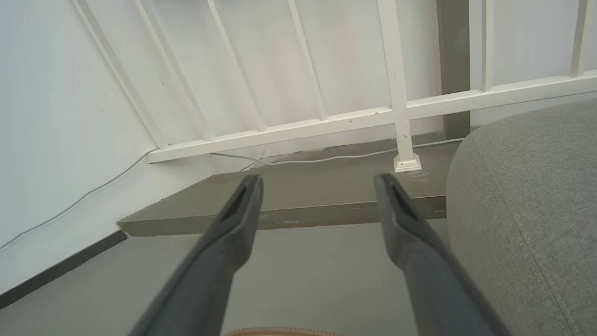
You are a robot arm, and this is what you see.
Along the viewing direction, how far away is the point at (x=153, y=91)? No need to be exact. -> Around 93 cm
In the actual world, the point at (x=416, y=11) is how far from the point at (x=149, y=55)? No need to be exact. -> Around 82 cm
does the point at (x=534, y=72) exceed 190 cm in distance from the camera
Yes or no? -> No
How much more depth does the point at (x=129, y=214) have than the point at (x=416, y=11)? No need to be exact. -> Around 25 cm
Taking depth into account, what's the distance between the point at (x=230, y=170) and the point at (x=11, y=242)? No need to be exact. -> Around 71 cm
